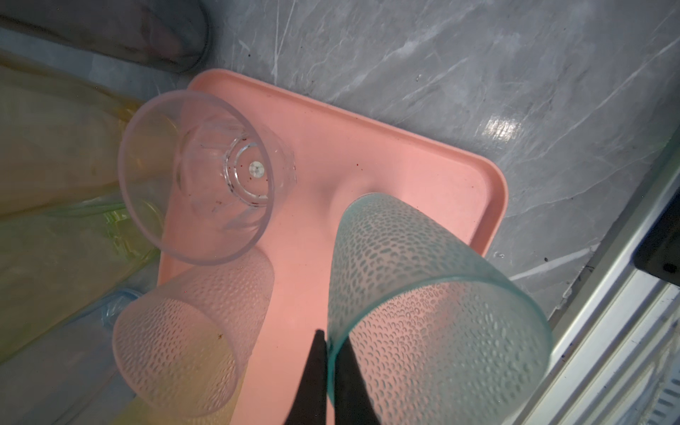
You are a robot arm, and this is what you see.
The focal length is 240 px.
The Euclidean distance from the gripper fingertips to the pink tray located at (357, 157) is 13.9 centimetres.
